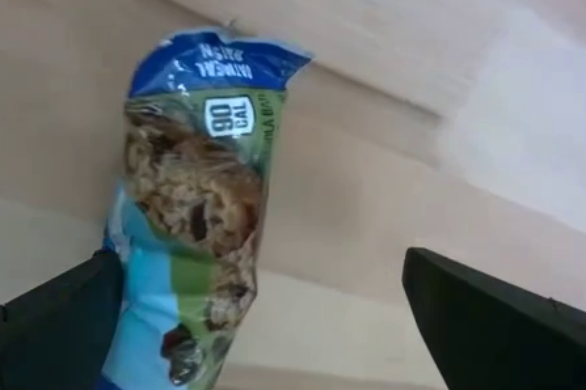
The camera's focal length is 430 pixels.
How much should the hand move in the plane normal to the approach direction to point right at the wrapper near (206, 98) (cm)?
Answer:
left by 1.6 and up by 4.5
